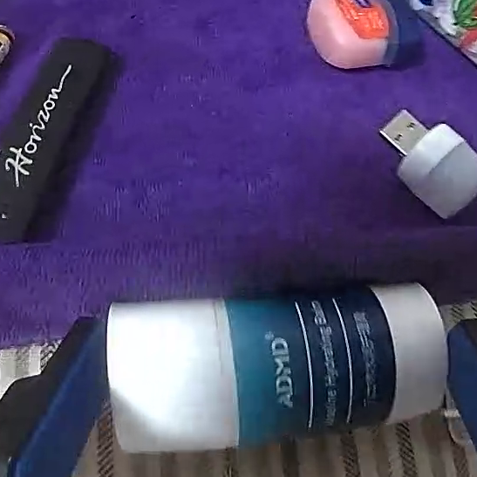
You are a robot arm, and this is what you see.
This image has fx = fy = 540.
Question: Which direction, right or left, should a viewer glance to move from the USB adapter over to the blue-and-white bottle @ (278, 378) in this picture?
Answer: left

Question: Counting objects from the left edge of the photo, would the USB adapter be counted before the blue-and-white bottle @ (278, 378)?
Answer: no

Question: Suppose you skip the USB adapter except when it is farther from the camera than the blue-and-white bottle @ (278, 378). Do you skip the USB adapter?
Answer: no

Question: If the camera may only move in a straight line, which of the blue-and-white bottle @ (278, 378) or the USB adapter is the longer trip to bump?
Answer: the USB adapter

